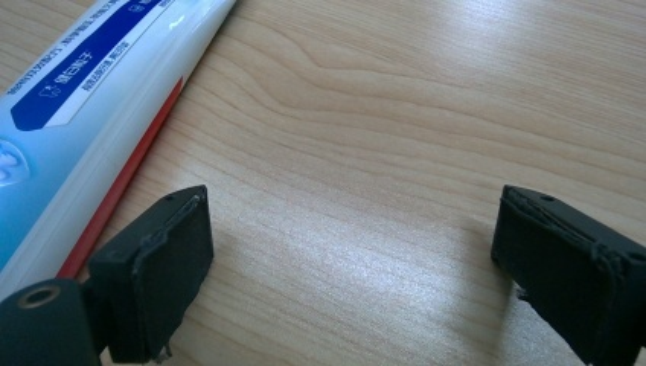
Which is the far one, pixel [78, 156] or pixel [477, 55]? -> Pixel [477, 55]
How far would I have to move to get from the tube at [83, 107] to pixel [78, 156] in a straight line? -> 1.5 centimeters
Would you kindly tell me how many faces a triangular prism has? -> A triangular prism has five faces: two triangles and three quadrilaterals.
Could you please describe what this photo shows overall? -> Two black gripper fingers reach in from the lower left and lower right, with an open gap between them. A tube with blue, white and red colouring and printed writing lies at the upper left. Nothing is being held between the fingers.
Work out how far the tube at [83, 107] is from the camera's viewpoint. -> 9.3 centimeters
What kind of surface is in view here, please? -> A light wood-grain surface
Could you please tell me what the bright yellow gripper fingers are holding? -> The gripper fingers are black rather than yellow, and they aren't holding anything.
